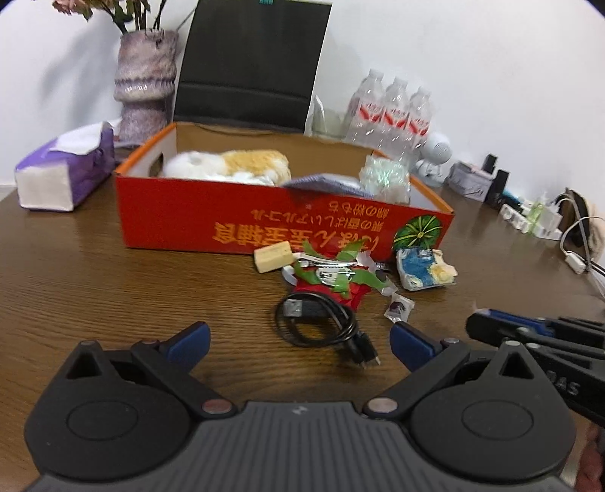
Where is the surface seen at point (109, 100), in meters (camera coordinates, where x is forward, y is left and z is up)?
(0.493, 0.466, 0.374)

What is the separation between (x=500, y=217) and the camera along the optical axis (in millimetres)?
603

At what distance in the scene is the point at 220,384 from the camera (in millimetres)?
151

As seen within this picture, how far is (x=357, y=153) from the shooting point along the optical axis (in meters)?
0.444

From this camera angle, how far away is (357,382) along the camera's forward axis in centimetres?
17.1

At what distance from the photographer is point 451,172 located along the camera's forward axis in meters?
0.695

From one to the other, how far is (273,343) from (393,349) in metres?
0.084

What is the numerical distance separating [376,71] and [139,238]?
0.570m

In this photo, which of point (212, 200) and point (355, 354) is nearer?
point (355, 354)

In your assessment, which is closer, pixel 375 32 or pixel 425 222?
pixel 425 222

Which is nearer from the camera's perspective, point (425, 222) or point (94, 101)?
point (425, 222)

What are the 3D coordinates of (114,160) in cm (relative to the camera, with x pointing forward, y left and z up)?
(34.7, 28.6, 14.4)

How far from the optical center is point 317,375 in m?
0.171

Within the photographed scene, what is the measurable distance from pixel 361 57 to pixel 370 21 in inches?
3.95

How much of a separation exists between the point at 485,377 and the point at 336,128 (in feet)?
2.022

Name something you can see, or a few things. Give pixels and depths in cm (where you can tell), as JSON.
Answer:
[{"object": "blue snack pack", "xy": [424, 267], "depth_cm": 27.0}, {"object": "tan eraser block", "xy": [274, 257], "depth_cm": 23.7}, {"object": "black USB cable", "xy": [321, 326]}, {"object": "small clear sachet", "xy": [397, 307]}, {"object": "red cardboard box", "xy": [227, 223], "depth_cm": 23.0}, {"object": "purple tissue box", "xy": [64, 174], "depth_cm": 22.2}]

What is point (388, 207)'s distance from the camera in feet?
0.809

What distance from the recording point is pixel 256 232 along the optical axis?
0.787 feet
